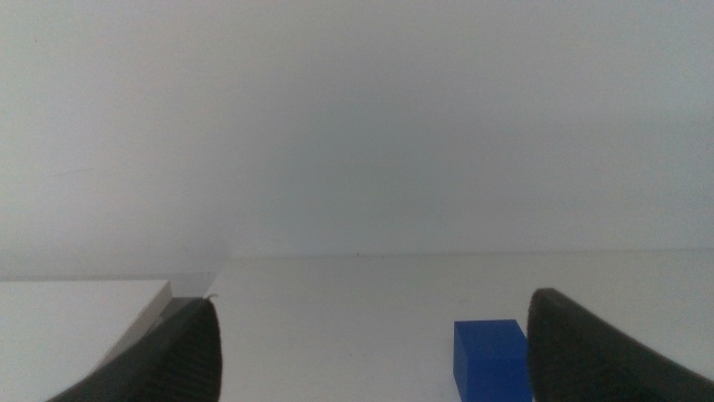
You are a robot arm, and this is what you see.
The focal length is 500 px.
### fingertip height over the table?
The drop is 21.2 cm.

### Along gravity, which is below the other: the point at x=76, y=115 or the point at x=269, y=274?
It's the point at x=269, y=274.

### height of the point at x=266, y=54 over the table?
Its height is 25.5 cm.

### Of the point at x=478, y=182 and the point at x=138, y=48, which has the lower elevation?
The point at x=478, y=182 is lower.

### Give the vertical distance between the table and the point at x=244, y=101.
Its height is 20.2 cm.

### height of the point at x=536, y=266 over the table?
It's 0.0 cm up.

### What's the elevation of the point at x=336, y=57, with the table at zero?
It's 24.9 cm up.

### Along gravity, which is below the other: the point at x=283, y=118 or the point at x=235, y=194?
The point at x=235, y=194 is lower.

